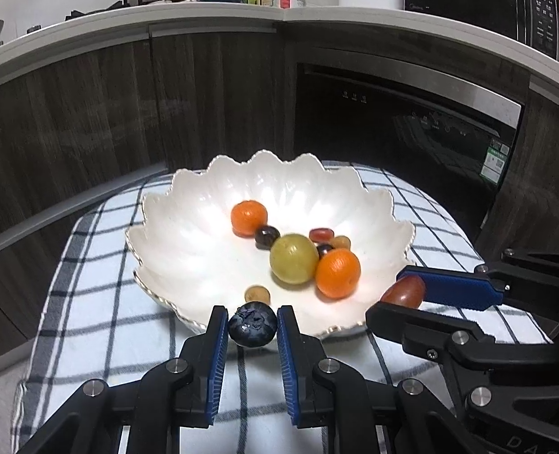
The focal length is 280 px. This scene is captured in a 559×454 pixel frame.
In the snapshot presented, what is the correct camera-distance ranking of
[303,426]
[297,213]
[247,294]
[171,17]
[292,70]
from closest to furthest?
[303,426] → [247,294] → [297,213] → [171,17] → [292,70]

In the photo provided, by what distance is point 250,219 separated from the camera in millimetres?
314

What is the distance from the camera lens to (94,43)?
14.33 inches

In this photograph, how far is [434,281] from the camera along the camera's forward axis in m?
0.122

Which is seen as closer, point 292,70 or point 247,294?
point 247,294

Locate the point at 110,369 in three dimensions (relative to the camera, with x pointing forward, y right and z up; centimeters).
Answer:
(18.3, -14.4, -12.2)

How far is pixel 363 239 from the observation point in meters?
0.316

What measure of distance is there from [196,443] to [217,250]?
20.6 cm

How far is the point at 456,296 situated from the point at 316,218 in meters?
0.251

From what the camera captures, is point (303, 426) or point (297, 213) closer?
point (303, 426)

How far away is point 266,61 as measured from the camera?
26.34 inches

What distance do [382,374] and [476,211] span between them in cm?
47.0

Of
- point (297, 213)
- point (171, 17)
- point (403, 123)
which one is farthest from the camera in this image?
point (403, 123)

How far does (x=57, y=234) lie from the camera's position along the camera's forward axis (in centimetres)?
48.9

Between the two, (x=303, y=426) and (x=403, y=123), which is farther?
(x=403, y=123)

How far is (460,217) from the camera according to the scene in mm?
527

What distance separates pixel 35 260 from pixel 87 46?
1.634ft

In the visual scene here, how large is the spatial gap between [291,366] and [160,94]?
0.626 meters

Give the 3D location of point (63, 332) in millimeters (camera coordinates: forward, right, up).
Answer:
(198, -212, -102)

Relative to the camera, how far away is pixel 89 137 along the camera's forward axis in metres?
0.462

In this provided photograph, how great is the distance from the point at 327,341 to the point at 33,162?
2.015 ft

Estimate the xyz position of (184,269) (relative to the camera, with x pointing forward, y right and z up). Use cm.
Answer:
(27.0, -9.7, -4.4)

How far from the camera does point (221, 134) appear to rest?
0.699 m
